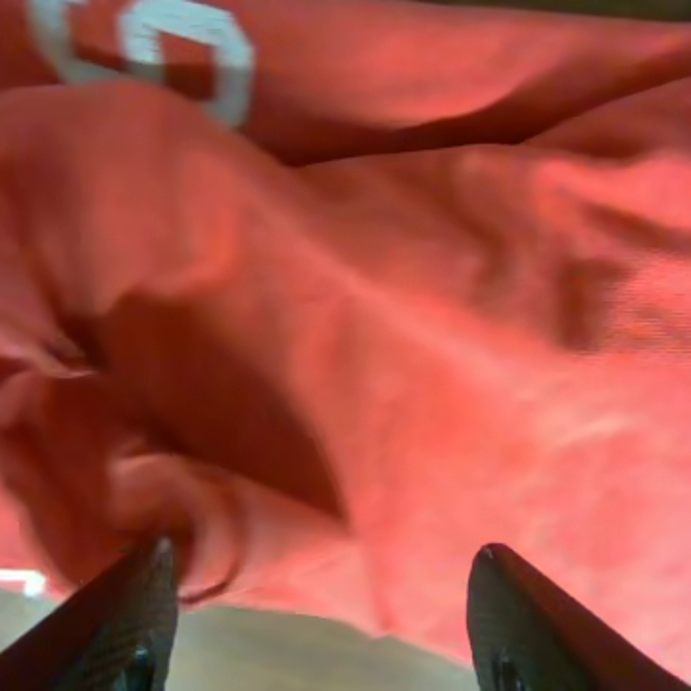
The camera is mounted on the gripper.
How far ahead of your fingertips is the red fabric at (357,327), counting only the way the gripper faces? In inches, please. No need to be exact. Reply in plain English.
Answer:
The red fabric at (357,327) is 3 inches ahead.
